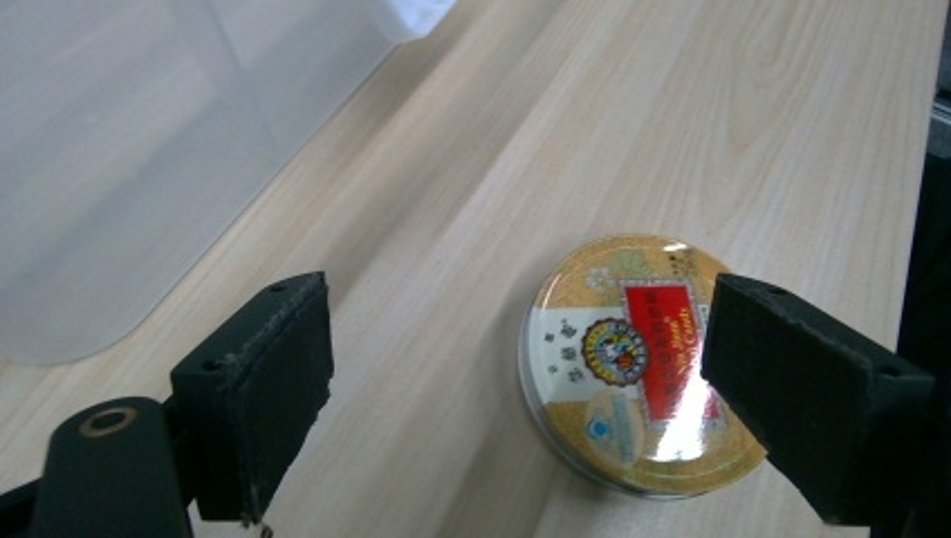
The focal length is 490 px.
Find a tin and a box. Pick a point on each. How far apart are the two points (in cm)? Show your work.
Tin: at (640, 364), depth ≈ 12.6 cm
Box: at (135, 169), depth ≈ 16.9 cm
Difference across the image ≈ 17.2 cm
Depth difference = 16.9 - 12.6 = 4.3 cm
Distance = sqrt(difference across the image^2 + depth difference^2) = sqrt(17.2^2 + 4.3^2) = 17.7 cm
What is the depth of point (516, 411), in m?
0.144
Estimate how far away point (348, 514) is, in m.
0.130
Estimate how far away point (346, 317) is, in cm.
15.2
